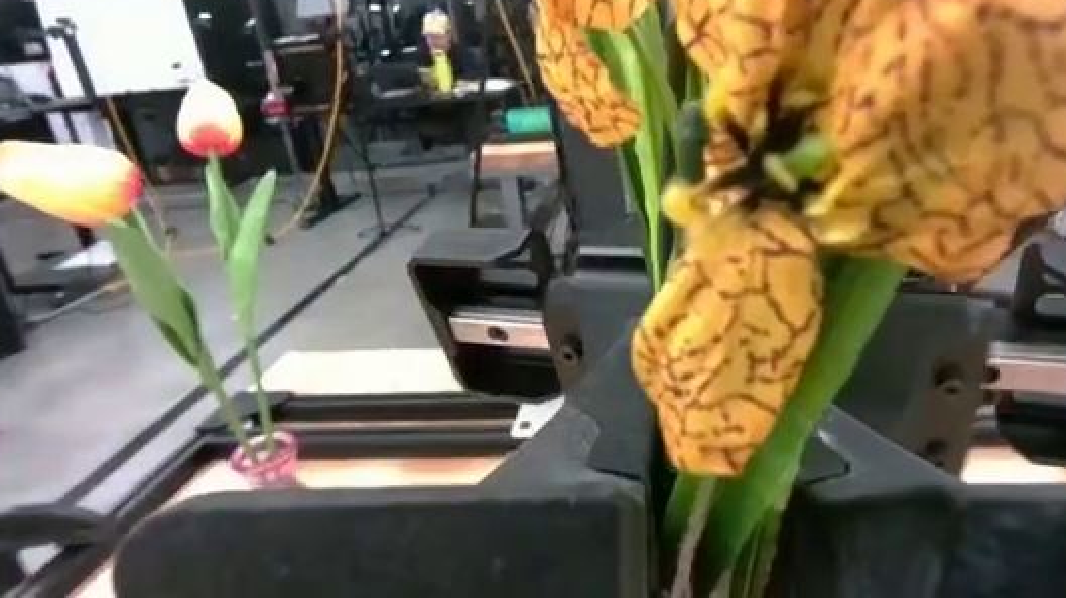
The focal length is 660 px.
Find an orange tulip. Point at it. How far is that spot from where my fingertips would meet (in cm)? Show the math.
Where the fingertips would meet: at (679, 356), depth ≈ 11.0 cm
Orange tulip: at (77, 182), depth ≈ 25.8 cm
Forward = object depth − fingertip depth = 25.8 − 11.0 = 14.8 cm
Right of the fingertips ≈ -22.6 cm
Down from the fingertips ≈ -4.3 cm
Total distance = √(forward² + right² + down²) = √(14.8² + (-22.6)² + (-4.3)²) = 27.4 cm
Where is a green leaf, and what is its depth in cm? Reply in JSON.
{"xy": [246, 244], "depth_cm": 38.7}
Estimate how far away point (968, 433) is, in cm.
14.5
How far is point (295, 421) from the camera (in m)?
0.61
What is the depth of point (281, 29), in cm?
390.6
